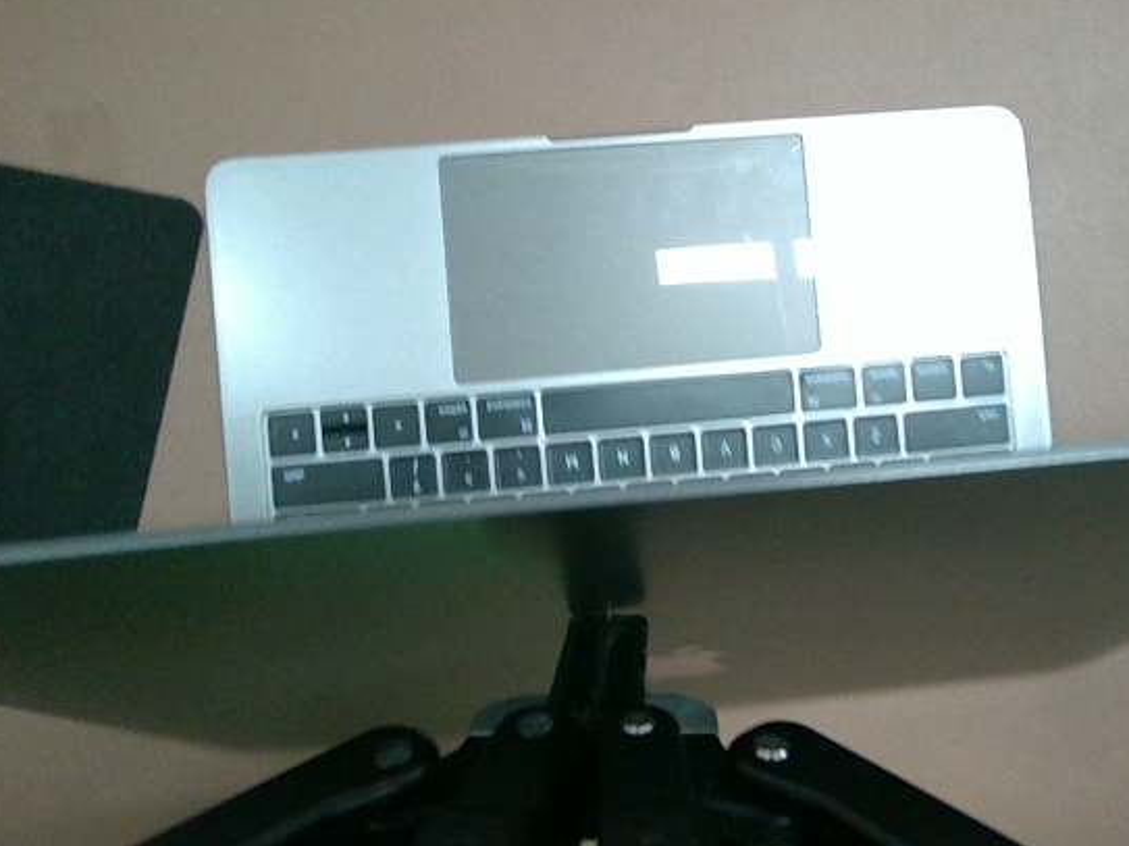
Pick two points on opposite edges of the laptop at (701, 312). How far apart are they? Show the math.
Physical size ≈ 30.4 cm
Opposite edges: (219, 347), (1036, 288)
Size in pixels = sqrt((1036 - 219)^2 + (347 - 288)^2) = 819 px
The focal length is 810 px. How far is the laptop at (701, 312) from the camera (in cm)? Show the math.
Distance = focal length * physical size / size in pixels = 810 * 30.4 / 819 = 30.1 cm
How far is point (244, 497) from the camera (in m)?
0.29
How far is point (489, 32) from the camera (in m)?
0.30
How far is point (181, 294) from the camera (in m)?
0.30
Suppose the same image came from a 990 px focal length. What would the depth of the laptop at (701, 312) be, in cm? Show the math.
Distance = focal length * physical size / size in pixels = 990 * 30.4 / 819 = 36.7 cm
